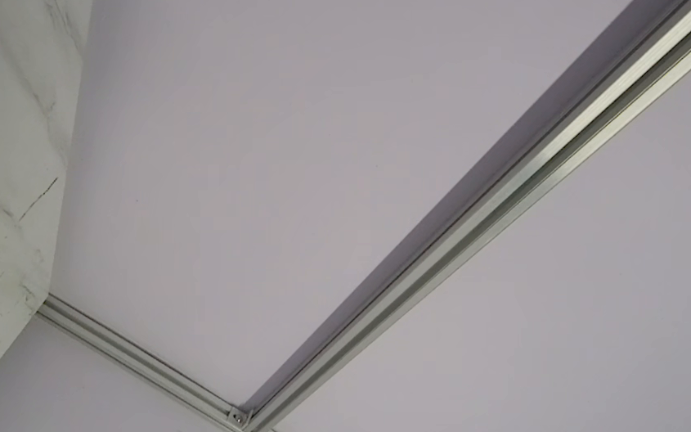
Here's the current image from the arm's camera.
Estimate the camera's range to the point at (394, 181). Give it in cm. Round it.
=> It's roughly 55 centimetres from the lens.
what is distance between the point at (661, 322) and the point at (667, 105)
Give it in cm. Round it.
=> About 20 centimetres, straight-line.
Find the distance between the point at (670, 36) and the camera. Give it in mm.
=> Roughly 416 millimetres.
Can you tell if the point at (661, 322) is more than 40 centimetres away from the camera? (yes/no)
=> yes
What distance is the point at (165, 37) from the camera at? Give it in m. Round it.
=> The point at (165, 37) sits about 0.50 metres away.
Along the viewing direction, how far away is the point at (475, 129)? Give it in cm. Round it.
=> Estimated at 50 centimetres.
